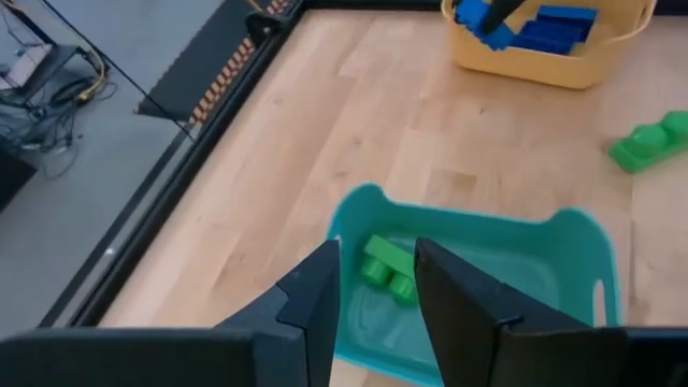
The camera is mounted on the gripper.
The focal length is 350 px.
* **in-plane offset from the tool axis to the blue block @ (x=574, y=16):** right 25.3cm and up 11.6cm
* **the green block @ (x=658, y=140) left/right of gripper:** right
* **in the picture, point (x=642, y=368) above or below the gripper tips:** below
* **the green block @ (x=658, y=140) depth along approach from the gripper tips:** 21.4cm
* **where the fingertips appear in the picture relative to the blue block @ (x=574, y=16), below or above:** below
